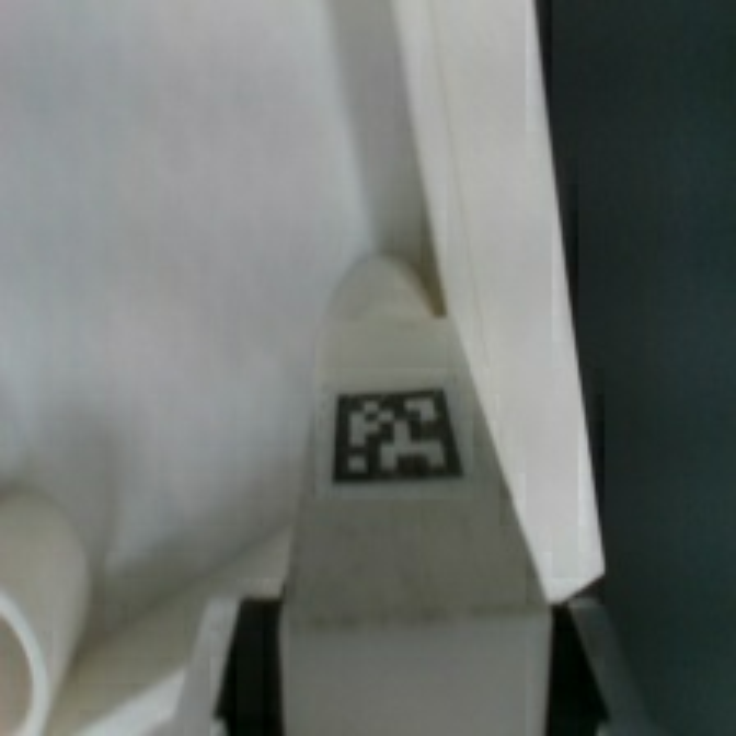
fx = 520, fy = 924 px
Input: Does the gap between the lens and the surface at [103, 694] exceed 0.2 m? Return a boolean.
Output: False
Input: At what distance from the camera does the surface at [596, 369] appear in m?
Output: Around 0.16 m
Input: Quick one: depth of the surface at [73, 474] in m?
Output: Around 0.16 m
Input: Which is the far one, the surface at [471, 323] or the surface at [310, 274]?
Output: The surface at [310, 274]
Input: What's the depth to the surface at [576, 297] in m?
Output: Around 0.16 m
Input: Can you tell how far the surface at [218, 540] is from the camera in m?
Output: Around 0.16 m
